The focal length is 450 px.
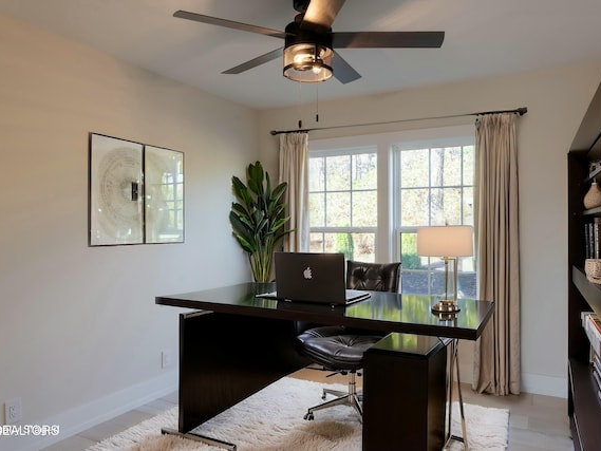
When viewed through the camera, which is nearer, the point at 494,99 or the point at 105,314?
the point at 105,314

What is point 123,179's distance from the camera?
323 centimetres

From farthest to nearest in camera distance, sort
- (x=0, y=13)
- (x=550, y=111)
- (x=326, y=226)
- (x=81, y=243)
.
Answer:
(x=326, y=226)
(x=550, y=111)
(x=81, y=243)
(x=0, y=13)

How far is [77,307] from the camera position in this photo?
293 centimetres

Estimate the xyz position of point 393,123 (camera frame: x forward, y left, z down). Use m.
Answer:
(4.07, -0.84, -0.93)

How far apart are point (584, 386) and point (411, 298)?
0.99m

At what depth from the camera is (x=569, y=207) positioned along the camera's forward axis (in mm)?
2914

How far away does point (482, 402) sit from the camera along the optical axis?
3.34 metres

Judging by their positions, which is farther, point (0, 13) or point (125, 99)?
point (125, 99)

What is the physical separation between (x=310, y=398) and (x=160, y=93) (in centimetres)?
262

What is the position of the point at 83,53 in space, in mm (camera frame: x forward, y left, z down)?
(2970, 1430, -1138)

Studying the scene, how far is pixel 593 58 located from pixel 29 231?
3.95 m

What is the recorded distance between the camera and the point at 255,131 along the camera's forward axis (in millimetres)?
4727

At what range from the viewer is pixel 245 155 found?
4.57 meters

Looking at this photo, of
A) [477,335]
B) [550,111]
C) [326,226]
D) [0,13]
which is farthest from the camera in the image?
[326,226]

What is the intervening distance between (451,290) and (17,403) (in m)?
3.15

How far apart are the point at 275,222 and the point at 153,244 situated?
1323mm

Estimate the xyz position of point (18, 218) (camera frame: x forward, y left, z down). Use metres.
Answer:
(2.61, 1.63, -0.04)

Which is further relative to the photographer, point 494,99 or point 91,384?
point 494,99

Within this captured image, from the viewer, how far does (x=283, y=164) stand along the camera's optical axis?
4539 mm

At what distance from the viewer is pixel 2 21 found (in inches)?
99.7

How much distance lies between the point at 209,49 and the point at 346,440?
266cm

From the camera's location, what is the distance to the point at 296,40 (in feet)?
7.07
